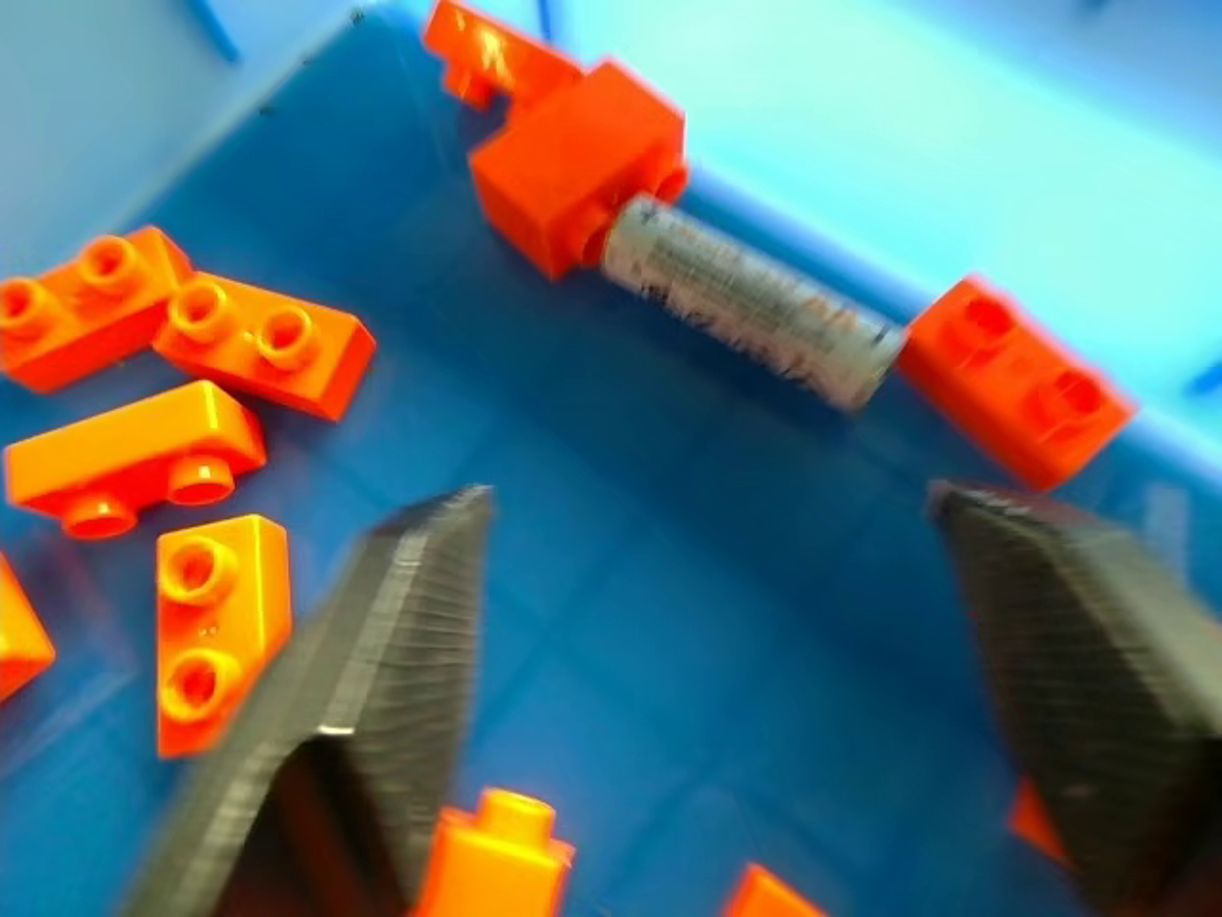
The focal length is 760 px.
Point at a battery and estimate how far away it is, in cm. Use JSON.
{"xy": [816, 339], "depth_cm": 11.5}
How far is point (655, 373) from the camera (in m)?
0.125
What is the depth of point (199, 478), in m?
0.111
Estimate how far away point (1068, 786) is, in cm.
6.8
